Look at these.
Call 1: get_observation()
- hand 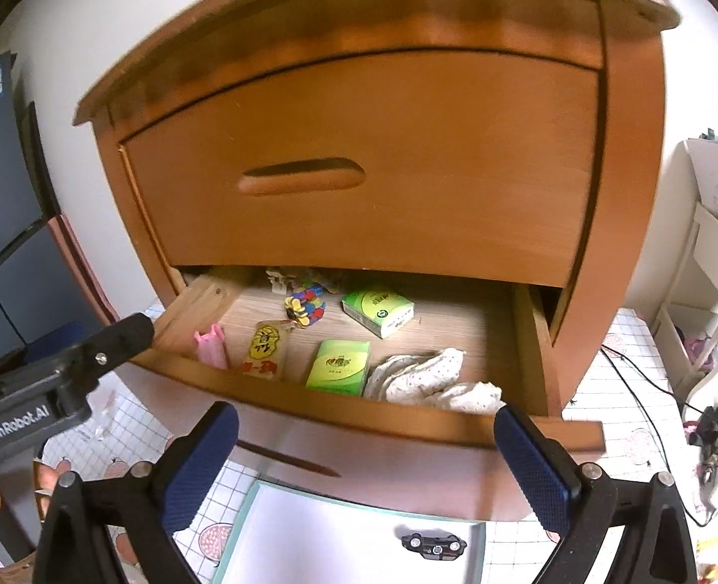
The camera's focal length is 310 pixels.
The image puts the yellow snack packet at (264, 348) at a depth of 277 millimeters.
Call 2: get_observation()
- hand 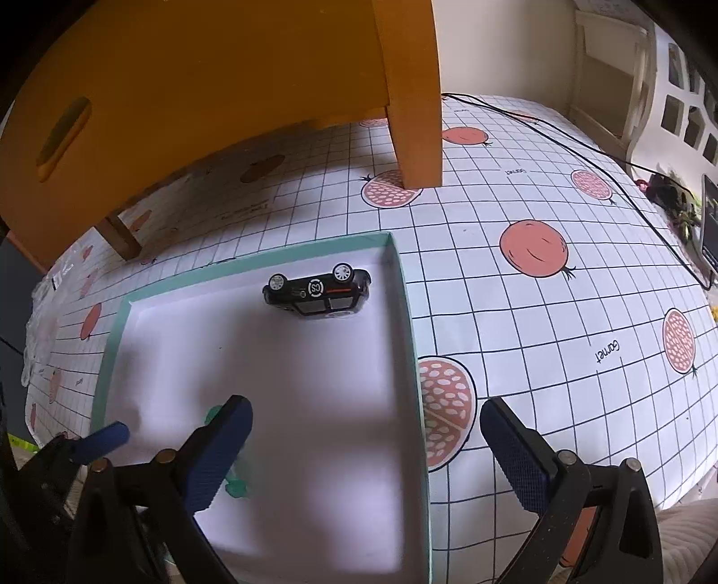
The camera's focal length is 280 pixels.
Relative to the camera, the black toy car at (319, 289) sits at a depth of 170 millimeters.
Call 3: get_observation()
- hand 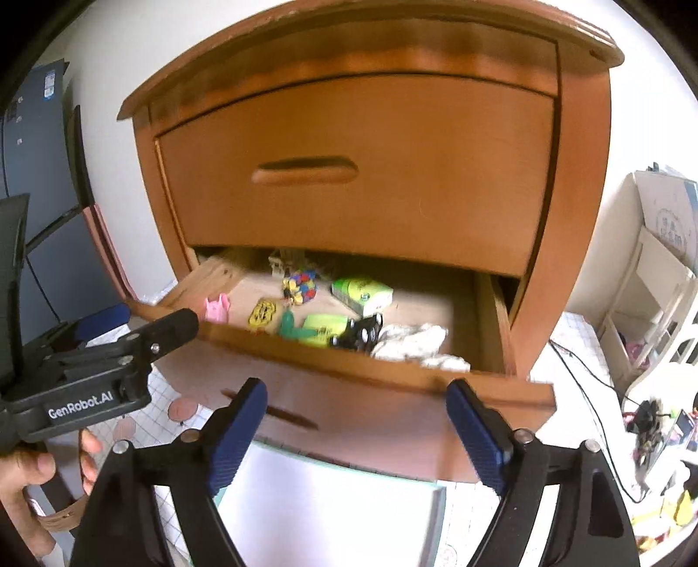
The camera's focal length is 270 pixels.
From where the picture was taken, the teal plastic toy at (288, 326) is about 276 millimeters away.
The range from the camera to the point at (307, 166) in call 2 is 315 millimeters.
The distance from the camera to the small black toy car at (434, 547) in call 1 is 240 millimeters.
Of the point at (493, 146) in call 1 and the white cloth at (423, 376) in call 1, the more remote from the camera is the white cloth at (423, 376) in call 1.
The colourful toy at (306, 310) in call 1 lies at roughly 318 millimeters from the camera.
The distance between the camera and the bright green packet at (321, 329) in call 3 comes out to 267 millimeters.
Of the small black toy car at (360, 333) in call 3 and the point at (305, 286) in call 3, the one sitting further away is the point at (305, 286) in call 3.
